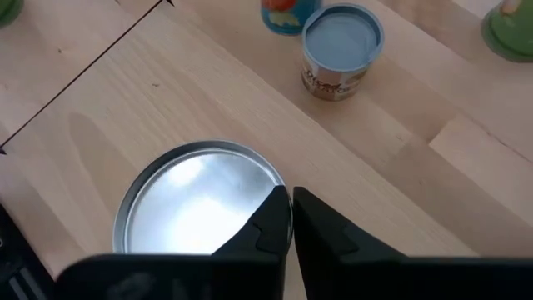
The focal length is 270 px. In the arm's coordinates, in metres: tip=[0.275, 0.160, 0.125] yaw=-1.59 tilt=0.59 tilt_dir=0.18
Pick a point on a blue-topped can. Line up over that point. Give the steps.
Blue-topped can: at (341, 48)
Going straight down, the gripper lands at: (297, 202)
Error right in the picture ≈ 0.039 m
Error up in the picture ≈ 0.120 m
Picture right, in the arm's axes = (cos(yaw), sin(yaw)) = (cos(-1.59), sin(-1.59)) = (-0.019, -1.000)
Picture up, in the arm's axes = (-sin(yaw), cos(yaw)) = (1.000, -0.019)
Move = error right × picture right + error up × picture up = 0.039 × (-0.019, -1.000) + 0.120 × (1.000, -0.019) = (0.119, -0.041) m
Goal = tip + move = (0.275, 0.160) + (0.119, -0.041) = (0.394, 0.119) m
Length of the move = √(0.119² + (-0.041)²) = 0.126 m
Already lined up (within 0.02 m)? 0.126 ≥ 0.02, so no
